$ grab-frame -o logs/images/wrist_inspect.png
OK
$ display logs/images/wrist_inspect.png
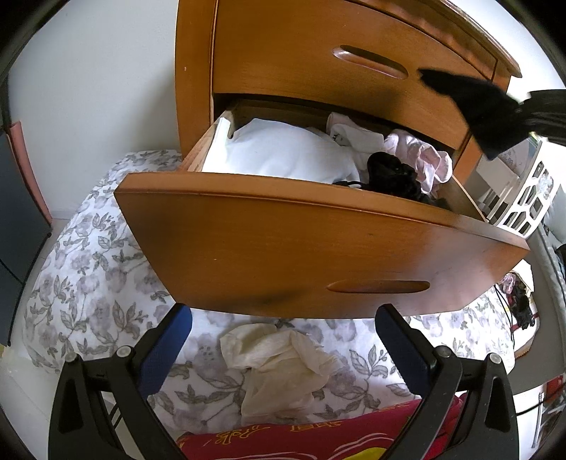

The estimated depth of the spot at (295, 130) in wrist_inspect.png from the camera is 9.0 inches.
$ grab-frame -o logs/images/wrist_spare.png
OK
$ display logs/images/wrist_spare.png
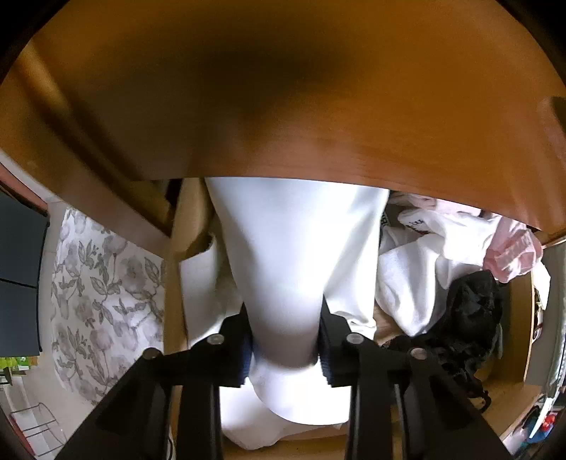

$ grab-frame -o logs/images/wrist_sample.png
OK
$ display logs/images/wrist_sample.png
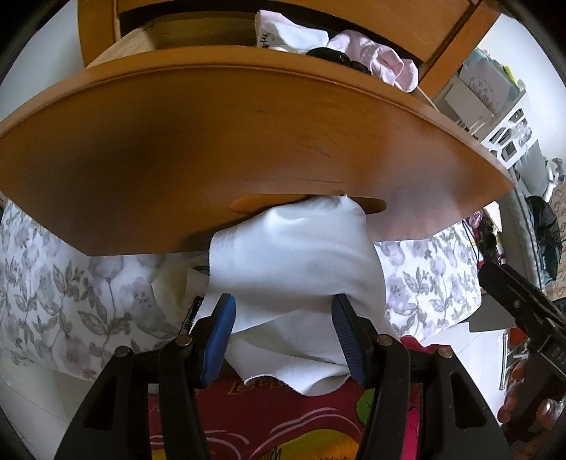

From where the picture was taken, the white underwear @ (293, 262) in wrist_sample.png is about 4.9 inches away.
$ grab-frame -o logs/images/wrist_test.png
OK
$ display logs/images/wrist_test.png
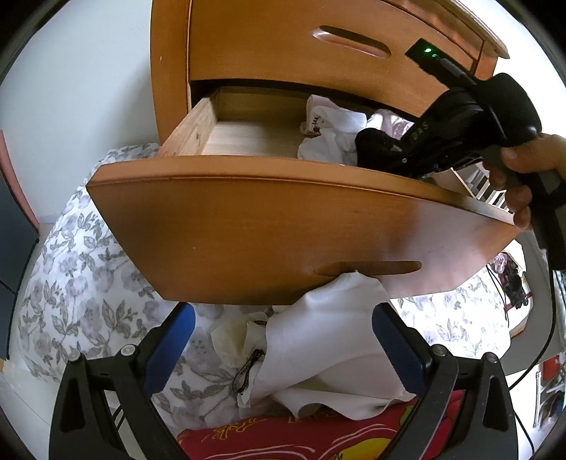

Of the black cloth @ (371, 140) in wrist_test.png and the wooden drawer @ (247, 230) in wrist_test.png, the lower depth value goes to the wooden drawer.
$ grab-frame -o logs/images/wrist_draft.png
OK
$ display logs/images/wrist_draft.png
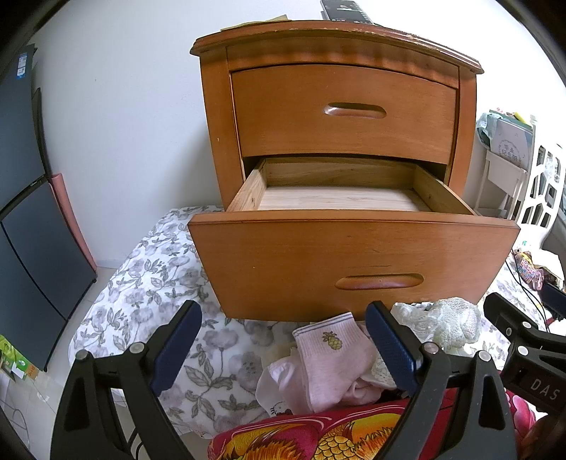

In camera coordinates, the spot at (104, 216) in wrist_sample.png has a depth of 3.6 inches.
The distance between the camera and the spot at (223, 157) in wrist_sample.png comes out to 2.9 inches.
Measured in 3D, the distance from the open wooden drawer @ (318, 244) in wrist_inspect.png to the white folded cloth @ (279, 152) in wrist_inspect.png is 5.3 inches.
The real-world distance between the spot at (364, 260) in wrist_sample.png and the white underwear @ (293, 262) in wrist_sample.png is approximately 1.7 inches.
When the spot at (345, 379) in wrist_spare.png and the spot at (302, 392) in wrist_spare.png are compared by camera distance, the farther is the spot at (302, 392) in wrist_spare.png.
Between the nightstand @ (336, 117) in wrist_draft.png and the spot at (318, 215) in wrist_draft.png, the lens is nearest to the spot at (318, 215) in wrist_draft.png.
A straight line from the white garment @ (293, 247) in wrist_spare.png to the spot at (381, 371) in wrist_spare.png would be 2.3 inches long.
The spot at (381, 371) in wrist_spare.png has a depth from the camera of 2.4 inches.
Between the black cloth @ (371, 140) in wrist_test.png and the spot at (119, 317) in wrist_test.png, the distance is 17.8 inches.
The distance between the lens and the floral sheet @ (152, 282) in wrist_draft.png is 19.8 inches.
